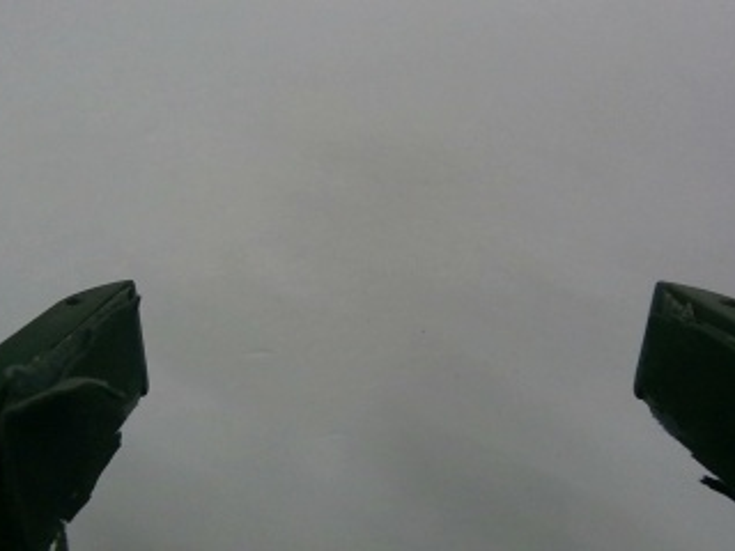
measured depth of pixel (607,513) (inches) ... 5.7
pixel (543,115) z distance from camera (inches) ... 8.3
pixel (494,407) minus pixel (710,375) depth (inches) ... 3.2
